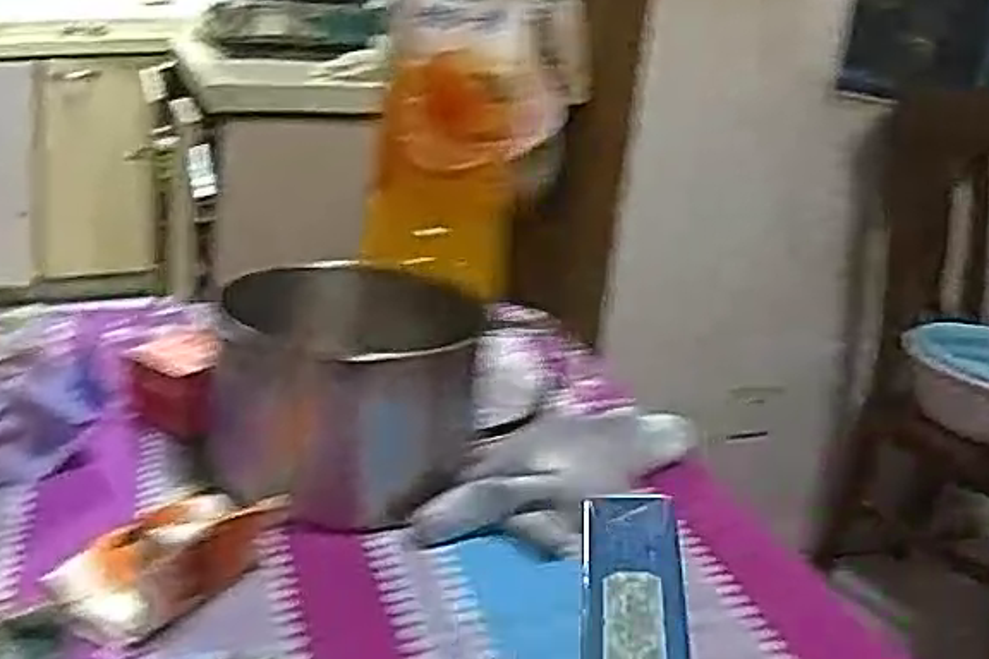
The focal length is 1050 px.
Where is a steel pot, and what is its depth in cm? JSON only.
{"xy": [342, 380], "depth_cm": 43.5}
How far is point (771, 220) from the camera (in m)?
1.685
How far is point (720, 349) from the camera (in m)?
1.755
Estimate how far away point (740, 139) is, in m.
1.585
